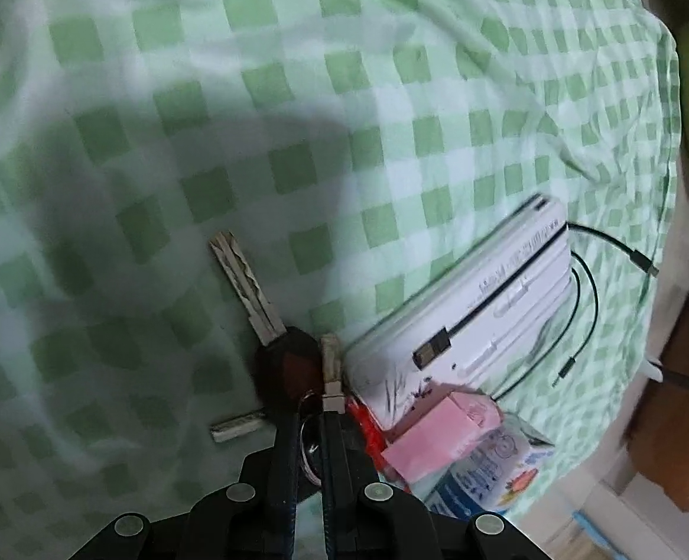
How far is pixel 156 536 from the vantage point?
5.4 centimetres

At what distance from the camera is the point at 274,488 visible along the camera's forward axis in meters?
0.071

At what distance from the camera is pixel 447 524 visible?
0.066 metres

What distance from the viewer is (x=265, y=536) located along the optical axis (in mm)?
61

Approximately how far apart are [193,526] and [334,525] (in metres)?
0.030

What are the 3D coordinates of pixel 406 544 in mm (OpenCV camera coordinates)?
(13, 47, 53)

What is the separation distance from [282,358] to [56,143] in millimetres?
117

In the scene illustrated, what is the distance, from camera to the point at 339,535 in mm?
62

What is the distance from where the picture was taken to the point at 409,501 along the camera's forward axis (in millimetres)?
69

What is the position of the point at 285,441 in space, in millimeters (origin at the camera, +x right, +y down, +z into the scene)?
(-16, 44, 93)

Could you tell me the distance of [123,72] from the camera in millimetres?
103

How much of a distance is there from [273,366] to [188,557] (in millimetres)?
74

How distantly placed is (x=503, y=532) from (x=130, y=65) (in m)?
0.180

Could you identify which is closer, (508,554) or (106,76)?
(508,554)

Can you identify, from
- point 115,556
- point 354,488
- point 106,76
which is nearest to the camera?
point 115,556

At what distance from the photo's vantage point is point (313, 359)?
4.83 inches

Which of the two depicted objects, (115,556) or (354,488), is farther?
(354,488)

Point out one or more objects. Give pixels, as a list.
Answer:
- green checked cloth (189, 104)
- white power bank (486, 306)
